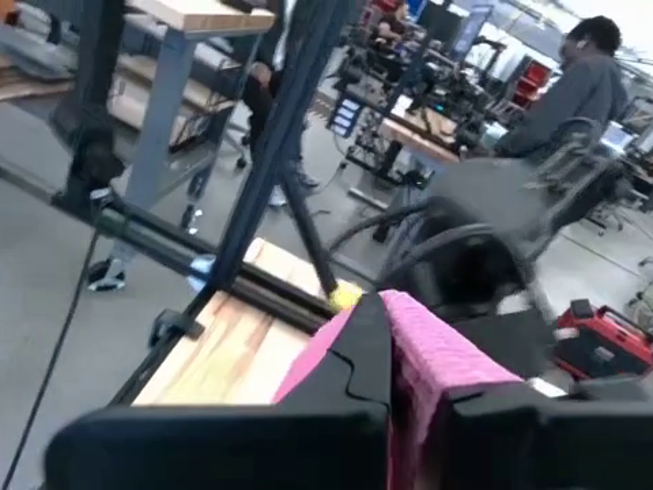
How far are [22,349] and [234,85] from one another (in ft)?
3.784

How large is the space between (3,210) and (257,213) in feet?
5.111

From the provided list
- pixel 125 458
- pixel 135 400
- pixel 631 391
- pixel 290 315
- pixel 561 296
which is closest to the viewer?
pixel 125 458

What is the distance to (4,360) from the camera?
124.6cm

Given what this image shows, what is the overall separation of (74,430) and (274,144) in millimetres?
550

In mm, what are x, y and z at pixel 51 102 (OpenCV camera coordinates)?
(-1032, -534, 1667)

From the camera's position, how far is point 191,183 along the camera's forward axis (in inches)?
77.90

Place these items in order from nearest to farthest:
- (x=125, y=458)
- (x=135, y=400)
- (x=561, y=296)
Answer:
1. (x=125, y=458)
2. (x=135, y=400)
3. (x=561, y=296)

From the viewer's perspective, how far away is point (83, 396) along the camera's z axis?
127.5cm

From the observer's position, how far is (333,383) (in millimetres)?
63

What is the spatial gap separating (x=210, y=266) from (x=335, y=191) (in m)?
2.549

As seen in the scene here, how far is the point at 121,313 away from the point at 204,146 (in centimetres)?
74.2

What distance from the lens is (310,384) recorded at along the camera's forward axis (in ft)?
0.207

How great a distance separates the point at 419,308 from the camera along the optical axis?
0.311 feet

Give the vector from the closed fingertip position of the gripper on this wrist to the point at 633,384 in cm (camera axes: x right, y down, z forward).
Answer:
(15.9, 6.0, 13.2)

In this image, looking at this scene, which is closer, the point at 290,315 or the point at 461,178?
the point at 461,178

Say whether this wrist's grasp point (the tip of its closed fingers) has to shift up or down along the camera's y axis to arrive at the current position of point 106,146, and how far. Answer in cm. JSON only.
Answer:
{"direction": "up", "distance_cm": 15.6}

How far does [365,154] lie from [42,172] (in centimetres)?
237.0

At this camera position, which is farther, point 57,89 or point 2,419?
point 57,89

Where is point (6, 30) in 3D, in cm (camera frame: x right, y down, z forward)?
(-125.6, -84.1, 174.5)

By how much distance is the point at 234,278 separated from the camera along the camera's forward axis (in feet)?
2.223

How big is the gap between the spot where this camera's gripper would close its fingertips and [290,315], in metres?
0.588

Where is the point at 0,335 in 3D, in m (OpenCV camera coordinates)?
(-0.947, 0.263, 1.299)

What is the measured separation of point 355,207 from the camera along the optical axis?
3.110 metres

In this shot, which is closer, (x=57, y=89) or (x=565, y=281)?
(x=57, y=89)

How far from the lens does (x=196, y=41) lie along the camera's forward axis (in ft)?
4.033

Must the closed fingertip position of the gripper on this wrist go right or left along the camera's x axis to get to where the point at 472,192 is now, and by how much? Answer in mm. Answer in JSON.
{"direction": "right", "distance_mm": 70}
